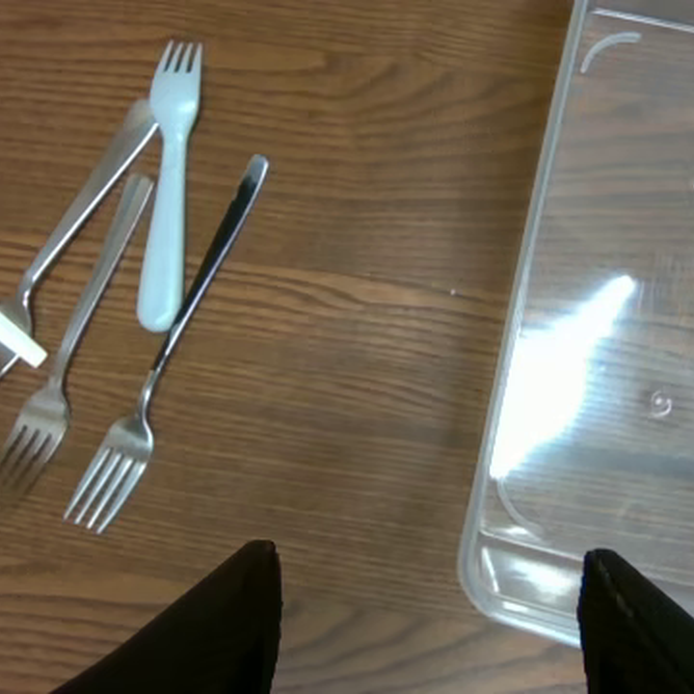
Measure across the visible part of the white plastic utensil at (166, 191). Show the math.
Physical size ≈ 15.7 cm
Edges: (155, 330), (179, 42)
Apparent size = √((179 − 155)² + (330 − 42)²) = 289 px
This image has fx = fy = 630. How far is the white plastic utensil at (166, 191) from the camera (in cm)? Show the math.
Depth = focal length × physical size / apparent size = 630 × 15.7 / 289 = 34.2 cm
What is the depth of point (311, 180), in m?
0.329
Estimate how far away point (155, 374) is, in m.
0.312
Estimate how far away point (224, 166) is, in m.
0.329
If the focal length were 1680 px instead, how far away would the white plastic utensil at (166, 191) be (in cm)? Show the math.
Depth = focal length × physical size / apparent size = 1680 × 15.7 / 289 = 91.3 cm
